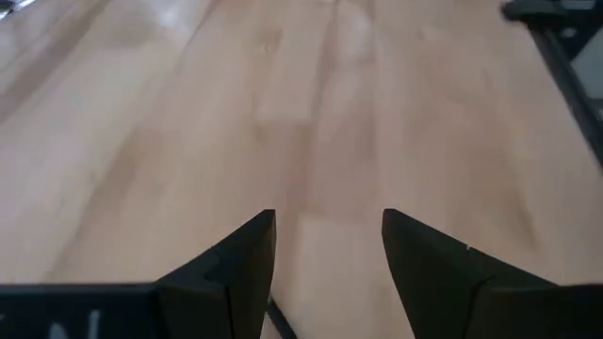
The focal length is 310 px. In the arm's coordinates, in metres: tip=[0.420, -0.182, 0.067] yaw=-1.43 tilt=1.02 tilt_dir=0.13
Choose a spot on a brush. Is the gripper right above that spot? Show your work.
Brush: pixel (278, 323)
Where the gripper would land: (322, 289)
Error right in the picture ~ -0.023 m
Error up in the picture ~ -0.018 m
Picture right, in the arm's axes = (cos(yaw), sin(yaw)) = (cos(-1.43), sin(-1.43)) = (0.140, -0.990)
Picture up, in the arm's axes = (-sin(yaw), cos(yaw)) = (0.990, 0.140)
Move = error right * picture right + error up * picture up = -0.023 * (0.140, -0.990) + (-0.018) * (0.990, 0.140) = (-0.021, 0.020) m
Goal = tip + move = (0.420, -0.182) + (-0.021, 0.020) = (0.399, -0.162) m
Length of the move = sqrt((-0.021)**2 + 0.020**2) = 0.029 m
Lined up (within 0.02 m)? 0.029 >= 0.02, so no
